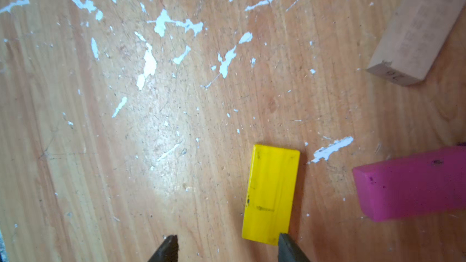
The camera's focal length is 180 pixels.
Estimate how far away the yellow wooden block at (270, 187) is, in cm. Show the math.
Actual size ≈ 6.0 cm
Opposite edges: (262, 242), (277, 147)
Size in the image = √((277 - 262)² + (242 - 147)²) = 96 px
Distance from the camera = focal length × actual size / size in the image = 180 × 6.0 / 96 = 11.2 cm
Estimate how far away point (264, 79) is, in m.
0.129
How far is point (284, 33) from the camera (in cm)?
12.4
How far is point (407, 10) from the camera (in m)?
0.103
